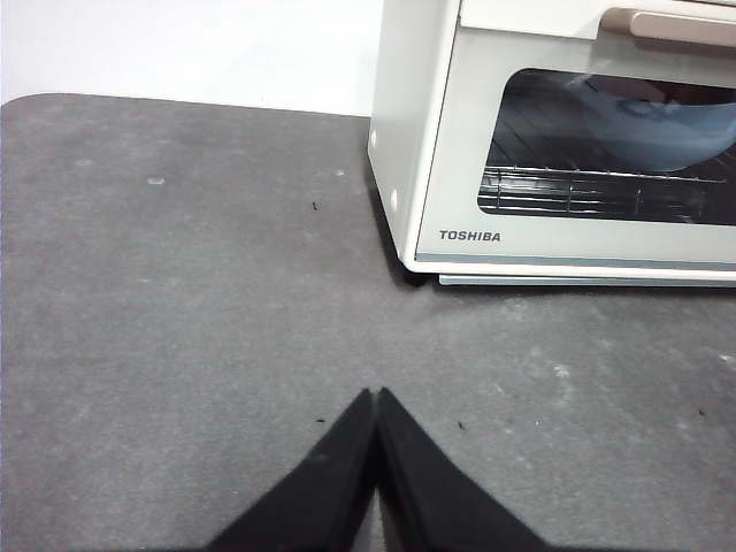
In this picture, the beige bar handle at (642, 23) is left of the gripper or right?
Right
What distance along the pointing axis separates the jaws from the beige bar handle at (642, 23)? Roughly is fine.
7in
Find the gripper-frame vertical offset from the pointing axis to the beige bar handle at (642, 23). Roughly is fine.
Up by 4in
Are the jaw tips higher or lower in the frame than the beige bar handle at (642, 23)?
Lower
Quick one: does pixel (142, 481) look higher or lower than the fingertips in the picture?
Lower
